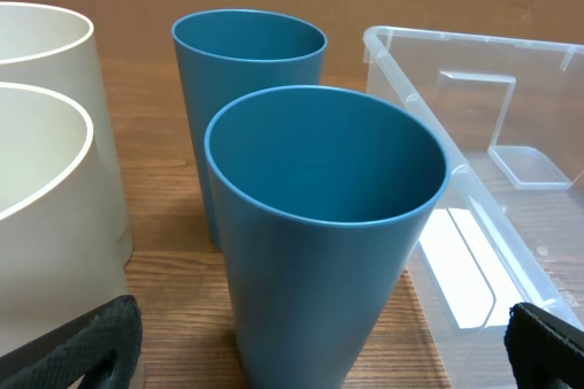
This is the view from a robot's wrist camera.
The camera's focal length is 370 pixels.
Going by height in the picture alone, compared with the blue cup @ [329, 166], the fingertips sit lower.
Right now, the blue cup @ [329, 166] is 4 in from the gripper tips.
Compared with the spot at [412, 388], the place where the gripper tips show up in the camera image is higher.
